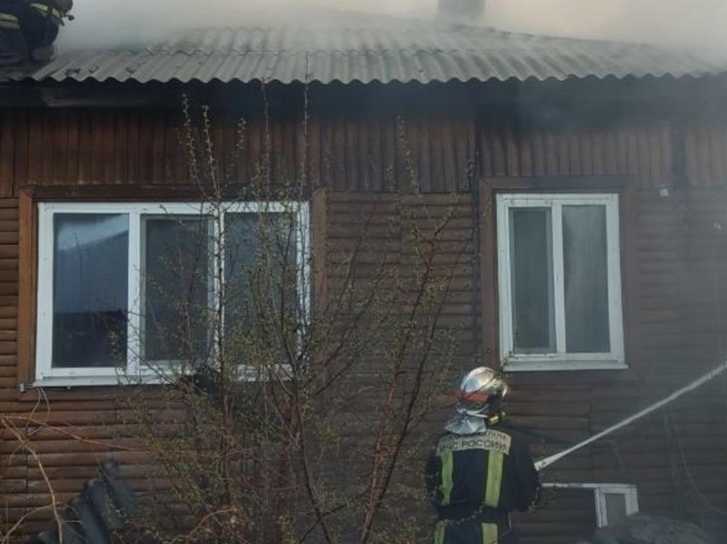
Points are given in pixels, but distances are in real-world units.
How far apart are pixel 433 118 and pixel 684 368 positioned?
2483 millimetres

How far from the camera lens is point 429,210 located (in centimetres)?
763

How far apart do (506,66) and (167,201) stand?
2.54m

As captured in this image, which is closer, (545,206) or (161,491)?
(161,491)

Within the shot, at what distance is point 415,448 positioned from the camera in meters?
5.10

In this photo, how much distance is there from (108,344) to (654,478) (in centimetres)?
385

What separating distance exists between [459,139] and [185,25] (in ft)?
12.5

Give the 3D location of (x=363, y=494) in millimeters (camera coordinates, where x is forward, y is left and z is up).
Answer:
(3976, -3, -788)

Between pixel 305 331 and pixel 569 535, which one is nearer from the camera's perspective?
pixel 305 331

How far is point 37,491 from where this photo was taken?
7526 mm

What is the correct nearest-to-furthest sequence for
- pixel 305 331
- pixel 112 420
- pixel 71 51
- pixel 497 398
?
pixel 305 331 < pixel 497 398 < pixel 112 420 < pixel 71 51

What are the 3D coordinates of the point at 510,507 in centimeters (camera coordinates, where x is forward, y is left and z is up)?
(544, -72, -115)

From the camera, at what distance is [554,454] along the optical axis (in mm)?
7484

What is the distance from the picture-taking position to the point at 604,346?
307 inches

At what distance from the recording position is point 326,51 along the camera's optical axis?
8695mm

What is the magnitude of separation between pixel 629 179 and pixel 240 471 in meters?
4.69

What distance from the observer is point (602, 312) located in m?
7.83

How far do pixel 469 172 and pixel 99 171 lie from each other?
253 centimetres

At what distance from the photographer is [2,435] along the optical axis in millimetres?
7079

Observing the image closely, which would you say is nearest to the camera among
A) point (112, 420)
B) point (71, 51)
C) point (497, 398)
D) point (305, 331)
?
point (305, 331)

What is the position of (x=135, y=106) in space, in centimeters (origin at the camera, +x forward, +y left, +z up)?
(755, 153, 112)

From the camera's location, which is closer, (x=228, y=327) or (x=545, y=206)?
(x=228, y=327)

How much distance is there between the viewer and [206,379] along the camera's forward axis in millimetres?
4731
